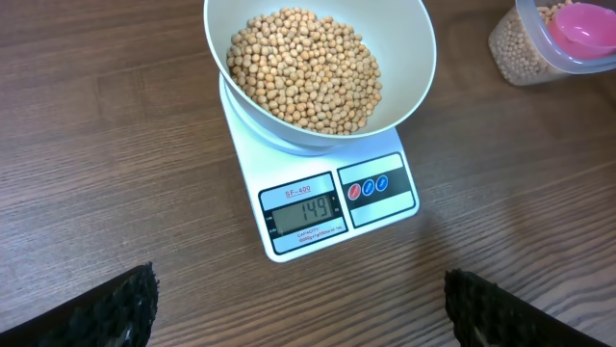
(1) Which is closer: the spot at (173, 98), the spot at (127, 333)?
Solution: Of the two, the spot at (173, 98) and the spot at (127, 333), the one nearest the camera is the spot at (127, 333).
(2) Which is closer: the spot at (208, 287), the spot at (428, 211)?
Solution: Of the two, the spot at (208, 287) and the spot at (428, 211), the one nearest the camera is the spot at (208, 287).
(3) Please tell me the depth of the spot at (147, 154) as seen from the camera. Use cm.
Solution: Measured from the camera, the spot at (147, 154) is 26.6 centimeters away.
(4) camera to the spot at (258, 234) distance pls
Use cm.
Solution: Relative to the camera, the spot at (258, 234) sits at a depth of 27.1 centimeters.
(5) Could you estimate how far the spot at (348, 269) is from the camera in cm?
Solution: Measured from the camera, the spot at (348, 269) is 28.1 centimeters away.
